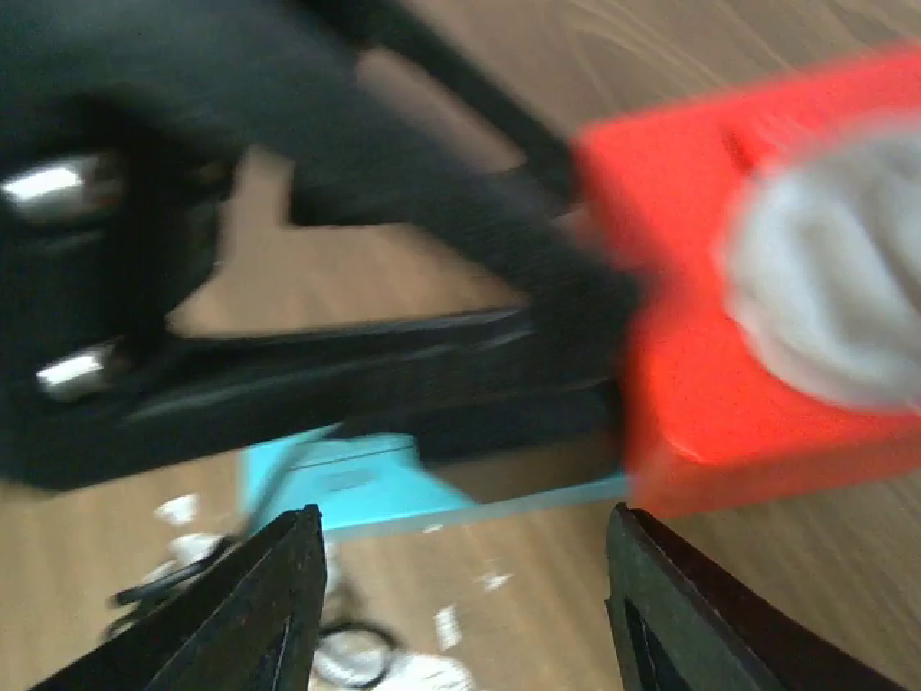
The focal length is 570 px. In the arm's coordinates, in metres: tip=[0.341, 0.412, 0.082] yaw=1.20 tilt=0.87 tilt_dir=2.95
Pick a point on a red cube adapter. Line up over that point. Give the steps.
Red cube adapter: pixel (721, 435)
Where the gripper would land: (517, 556)
Offset right in the image ≈ 0.039 m
Offset up in the image ≈ 0.011 m
Image right, in the arm's axes = (cos(yaw), sin(yaw)) = (cos(1.20), sin(1.20)) = (0.362, 0.932)
Image up, in the arm's axes = (-sin(yaw), cos(yaw)) = (-0.932, 0.362)
Move = offset right * image right + offset up * image up = 0.039 * (0.362, 0.932) + 0.011 * (-0.932, 0.362) = (0.004, 0.040) m
Goal = tip + move = (0.341, 0.412) + (0.004, 0.040) = (0.345, 0.452) m
Distance to move = sqrt(0.004^2 + 0.040^2) = 0.040 m
Lined up to begin with (within 0.02 m)? 0.040 >= 0.02, so no
